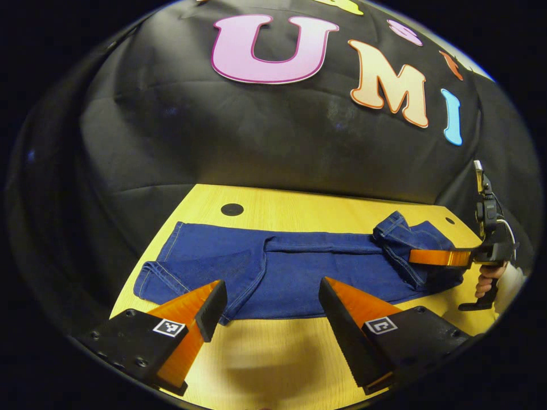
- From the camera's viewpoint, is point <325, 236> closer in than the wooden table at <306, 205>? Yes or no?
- Yes.
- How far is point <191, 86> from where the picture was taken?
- Approx. 33.6cm.
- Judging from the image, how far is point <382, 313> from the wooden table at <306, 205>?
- Approx. 42.1cm.
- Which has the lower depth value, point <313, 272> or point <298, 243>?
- Point <313, 272>.
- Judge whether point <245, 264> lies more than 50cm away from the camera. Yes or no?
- No.
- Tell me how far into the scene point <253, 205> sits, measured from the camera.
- Approx. 46.3cm.
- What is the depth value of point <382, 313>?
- Approx. 7.5cm.
